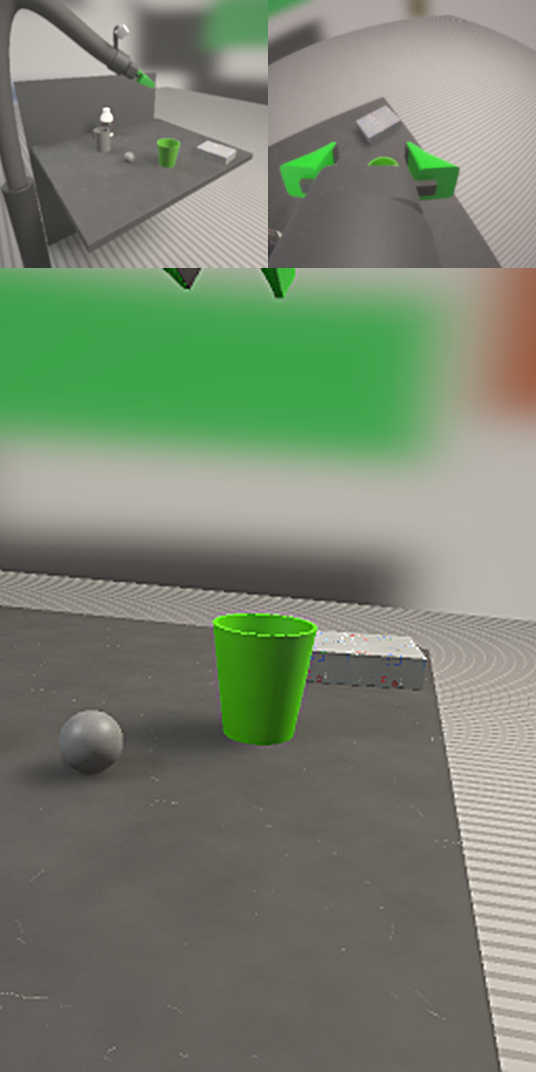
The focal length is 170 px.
### What's the depth to the box near <378, 124> (cm)? Leave out the unit.
55.6

### The spot at pixel <292, 112> vs the spot at pixel <341, 147>: how much deeper into the scene is the first (cm)? Leave out the unit.
117.7

### Range to the spot at pixel <271, 163> (cm)? Leave out the unit.
50.2

### Can you tell if the spot at pixel <280, 90> is closer to the camera than the spot at pixel <504, 89>? (yes/no)
no

### The spot at pixel <288, 153> closer than 20 centimeters to the lens? (yes/no)
no

